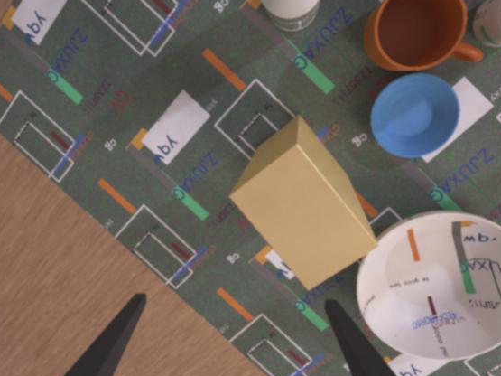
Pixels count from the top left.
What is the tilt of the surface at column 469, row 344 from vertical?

17 degrees

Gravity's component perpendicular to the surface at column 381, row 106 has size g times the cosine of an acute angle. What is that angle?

41 degrees

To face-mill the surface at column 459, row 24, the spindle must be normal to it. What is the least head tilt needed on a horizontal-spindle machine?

1 degree

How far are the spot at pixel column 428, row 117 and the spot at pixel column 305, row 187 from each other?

10.4 inches

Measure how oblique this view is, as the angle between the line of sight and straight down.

17 degrees

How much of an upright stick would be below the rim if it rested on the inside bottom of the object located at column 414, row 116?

0.7 inches

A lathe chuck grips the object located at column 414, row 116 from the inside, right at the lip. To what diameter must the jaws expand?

3.5 inches

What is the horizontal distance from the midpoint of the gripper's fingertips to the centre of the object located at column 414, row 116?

6.1 inches

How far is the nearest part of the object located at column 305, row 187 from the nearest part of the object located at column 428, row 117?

2.0 inches

